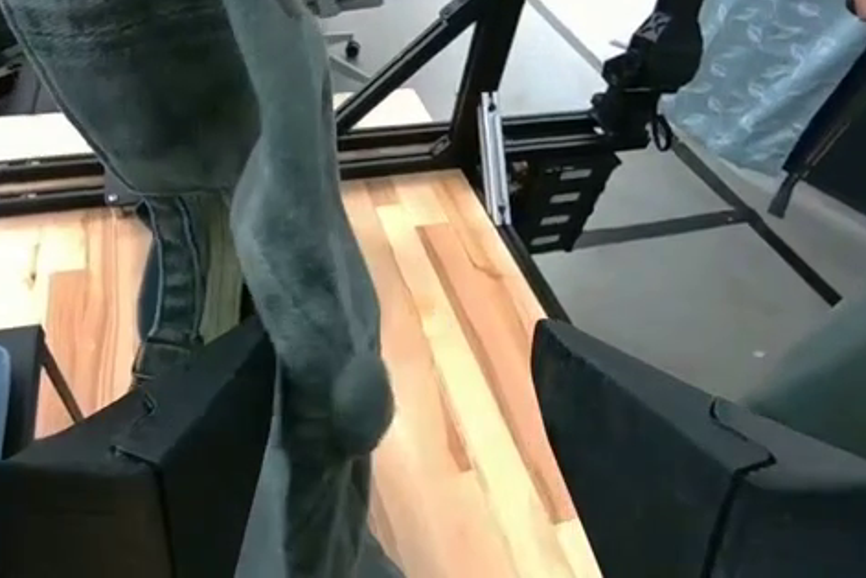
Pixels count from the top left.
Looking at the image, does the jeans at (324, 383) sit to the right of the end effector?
no
